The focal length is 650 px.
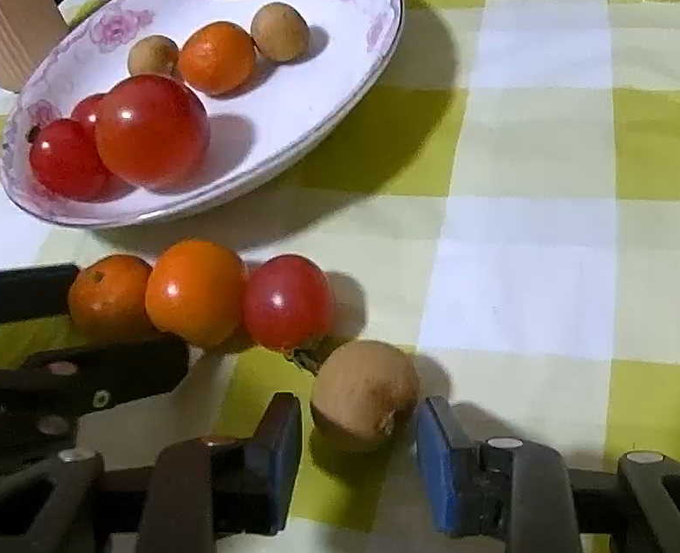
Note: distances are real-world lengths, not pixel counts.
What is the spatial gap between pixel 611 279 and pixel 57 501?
0.530ft

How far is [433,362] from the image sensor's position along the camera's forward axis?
0.185 meters

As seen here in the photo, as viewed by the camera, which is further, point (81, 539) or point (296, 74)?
point (296, 74)

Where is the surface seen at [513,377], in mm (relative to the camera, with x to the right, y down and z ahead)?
(48, 28, 175)

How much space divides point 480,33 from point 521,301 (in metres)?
0.132

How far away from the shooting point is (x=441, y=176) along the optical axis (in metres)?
0.224

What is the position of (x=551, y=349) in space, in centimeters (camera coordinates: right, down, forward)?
(6.0, 2.1, 17.6)

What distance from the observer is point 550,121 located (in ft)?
0.730

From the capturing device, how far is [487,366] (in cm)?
18.0

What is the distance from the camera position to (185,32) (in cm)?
30.5

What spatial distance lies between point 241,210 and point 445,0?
139mm

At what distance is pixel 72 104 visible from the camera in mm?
289

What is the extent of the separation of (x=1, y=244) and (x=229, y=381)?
145mm

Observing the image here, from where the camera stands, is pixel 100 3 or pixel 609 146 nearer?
pixel 609 146

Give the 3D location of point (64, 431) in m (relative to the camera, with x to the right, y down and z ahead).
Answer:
(-0.061, 0.034, 0.131)

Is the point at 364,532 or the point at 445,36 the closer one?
the point at 364,532

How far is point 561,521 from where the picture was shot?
0.074 meters

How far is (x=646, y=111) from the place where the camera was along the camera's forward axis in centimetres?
21.1

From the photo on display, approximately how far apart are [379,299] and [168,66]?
0.158 metres

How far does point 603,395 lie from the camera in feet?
0.539

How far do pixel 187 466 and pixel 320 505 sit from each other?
0.088 m

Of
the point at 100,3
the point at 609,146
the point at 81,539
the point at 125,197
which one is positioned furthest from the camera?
the point at 100,3

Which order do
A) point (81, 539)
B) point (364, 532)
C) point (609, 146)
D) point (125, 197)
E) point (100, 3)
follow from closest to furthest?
point (81, 539) → point (364, 532) → point (609, 146) → point (125, 197) → point (100, 3)
